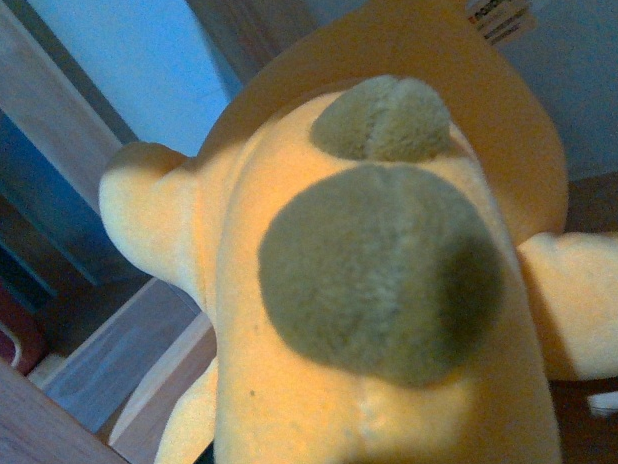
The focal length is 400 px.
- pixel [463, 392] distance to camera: 0.063 m
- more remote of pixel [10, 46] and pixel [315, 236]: pixel [10, 46]
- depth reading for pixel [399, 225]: 0.063 m
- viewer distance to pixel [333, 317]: 0.061 m
